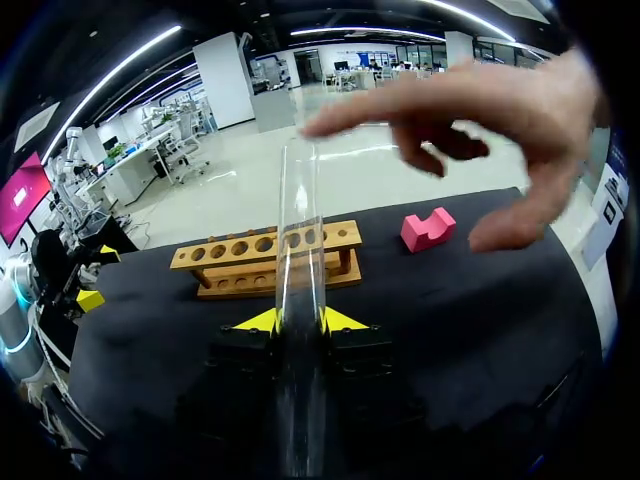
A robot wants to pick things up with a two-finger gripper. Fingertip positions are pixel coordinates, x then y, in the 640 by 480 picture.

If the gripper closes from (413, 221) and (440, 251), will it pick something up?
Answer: Yes

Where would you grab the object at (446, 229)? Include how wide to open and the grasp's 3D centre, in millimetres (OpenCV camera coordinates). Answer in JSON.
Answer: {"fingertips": [[425, 217], [447, 247]], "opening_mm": 72, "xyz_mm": [208, -2, 295]}

